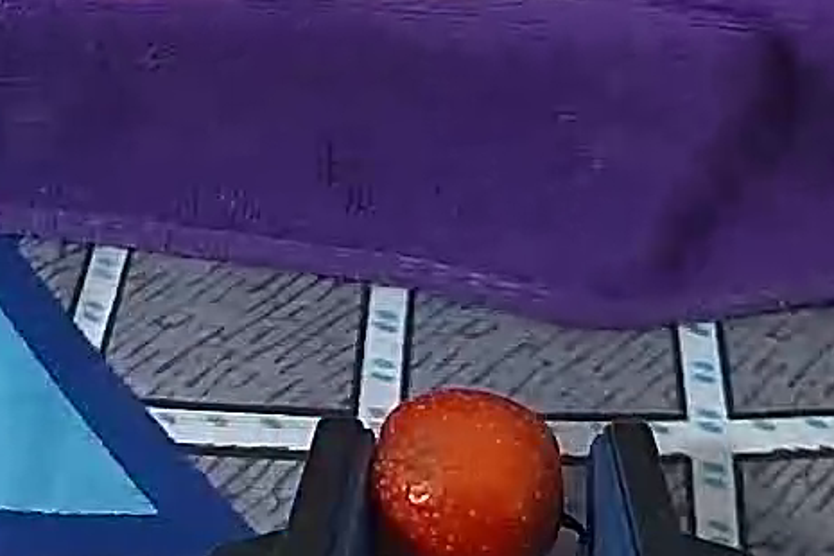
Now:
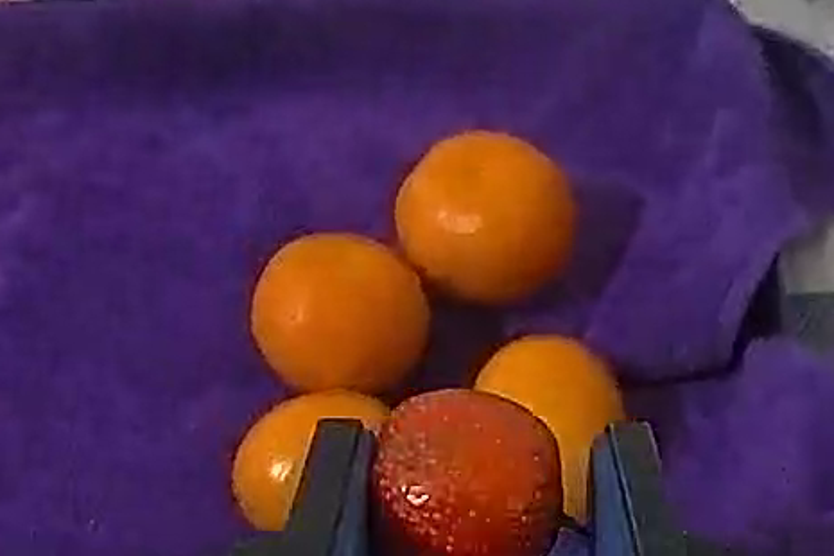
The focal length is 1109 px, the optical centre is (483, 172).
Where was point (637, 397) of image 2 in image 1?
out of view
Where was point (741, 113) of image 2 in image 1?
out of view
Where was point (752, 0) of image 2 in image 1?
out of view
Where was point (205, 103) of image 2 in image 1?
out of view
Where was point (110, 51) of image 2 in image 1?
out of view
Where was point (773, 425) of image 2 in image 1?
out of view
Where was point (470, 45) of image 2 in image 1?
out of view
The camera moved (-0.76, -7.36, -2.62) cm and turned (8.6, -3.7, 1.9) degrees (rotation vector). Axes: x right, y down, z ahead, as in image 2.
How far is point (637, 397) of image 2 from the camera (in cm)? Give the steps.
Same point in image 1: out of view, so can't triangulate
Depth ≈ 23.7 cm
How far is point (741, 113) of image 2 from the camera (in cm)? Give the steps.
Same point in image 1: out of view, so can't triangulate
Depth ≈ 27.2 cm
